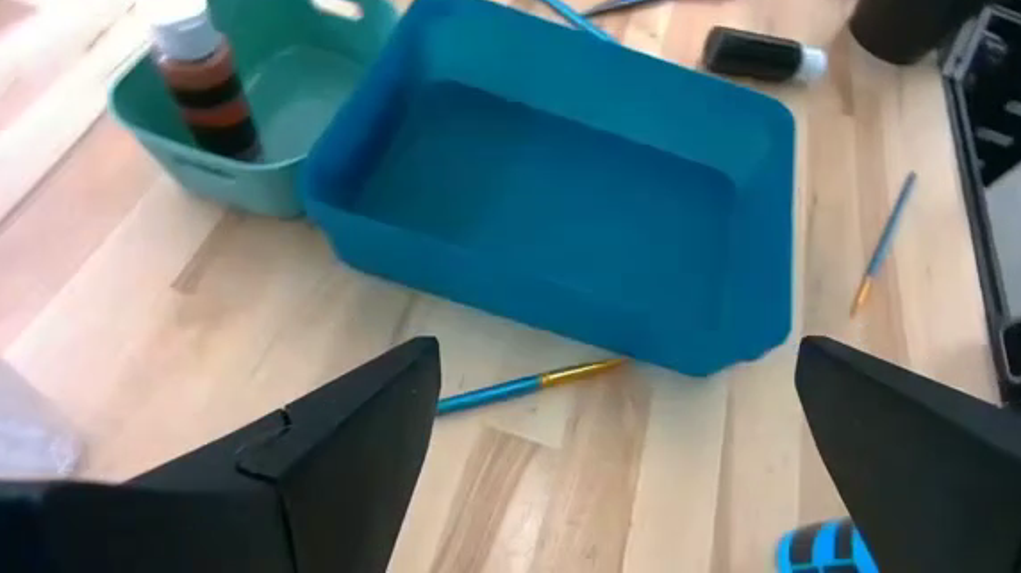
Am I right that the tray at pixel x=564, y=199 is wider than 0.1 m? Yes
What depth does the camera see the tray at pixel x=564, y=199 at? 38.4 cm
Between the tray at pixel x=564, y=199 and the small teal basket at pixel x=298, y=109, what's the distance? 18.1 cm
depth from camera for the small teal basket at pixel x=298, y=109 37.1 cm
